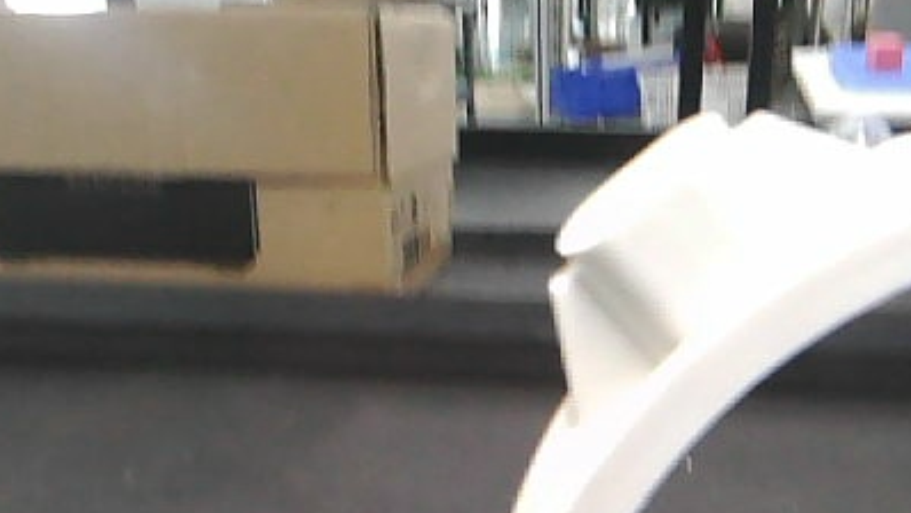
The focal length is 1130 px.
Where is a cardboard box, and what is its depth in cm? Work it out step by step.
Location: (262, 145)
Endpoints: (144, 12), (144, 278)
Size in the image = 278 - 12 = 266 px
True size ≈ 21.6 cm
Distance = focal length × true size / size in the image = 1130 × 21.6 / 266 = 91.8 cm
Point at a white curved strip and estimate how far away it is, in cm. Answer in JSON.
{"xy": [703, 271], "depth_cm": 8.5}
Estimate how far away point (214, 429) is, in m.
0.87
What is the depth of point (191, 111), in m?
0.90
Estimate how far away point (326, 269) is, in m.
0.94
